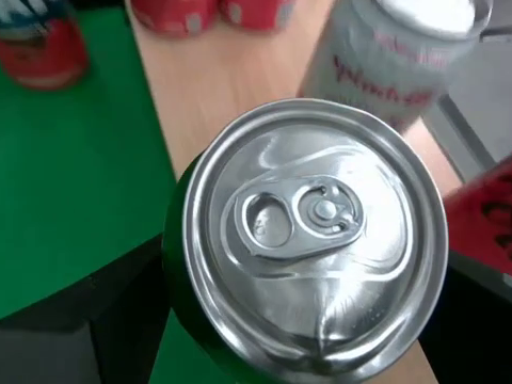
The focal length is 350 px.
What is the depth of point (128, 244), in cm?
23.5
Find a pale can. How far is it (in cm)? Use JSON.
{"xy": [393, 47], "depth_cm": 13.3}
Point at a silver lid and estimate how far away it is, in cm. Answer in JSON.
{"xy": [317, 241], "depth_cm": 7.0}
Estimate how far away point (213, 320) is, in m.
0.065
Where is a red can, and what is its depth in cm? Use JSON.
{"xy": [177, 17], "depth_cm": 24.2}
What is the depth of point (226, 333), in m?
0.065
